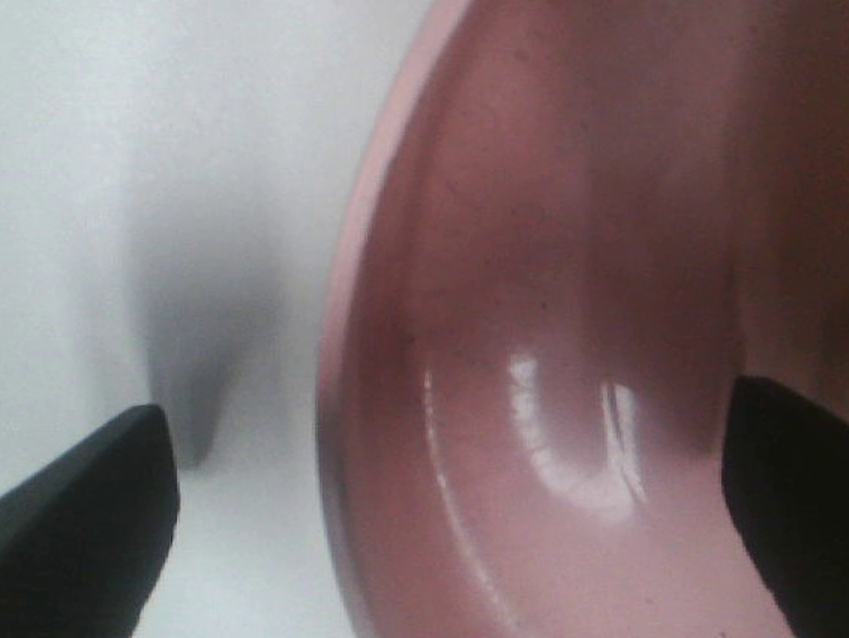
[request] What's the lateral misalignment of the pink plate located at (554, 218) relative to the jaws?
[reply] 18 mm to the right
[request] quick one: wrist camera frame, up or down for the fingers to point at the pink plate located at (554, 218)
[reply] Up
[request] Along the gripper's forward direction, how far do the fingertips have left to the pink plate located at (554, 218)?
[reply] 7 mm
